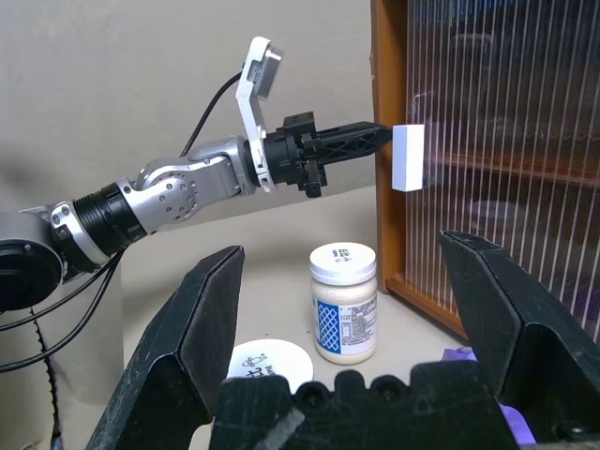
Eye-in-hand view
(1) Please tell me the depth of the point at x=29, y=227 as seen from the camera.
(A) 52 cm
(B) 27 cm
Solution: (B)
(2) Assess if the point at x=431, y=62 is at a larger distance from the camera than the point at x=113, y=20.
(A) Yes
(B) No
Solution: (B)
(3) which is deeper the point at x=364, y=138 or the point at x=355, y=278
(A) the point at x=364, y=138
(B) the point at x=355, y=278
Solution: (A)
(4) How far does the point at x=423, y=21 sit from the point at x=29, y=227?
(A) 341 cm
(B) 35 cm
(C) 159 cm
(D) 74 cm
Solution: (B)
(5) please estimate depth for the point at x=116, y=235
(A) 60 cm
(B) 31 cm
Solution: (B)
(6) What depth does the camera see the point at x=423, y=21 at?
(A) 17 cm
(B) 29 cm
Solution: (B)
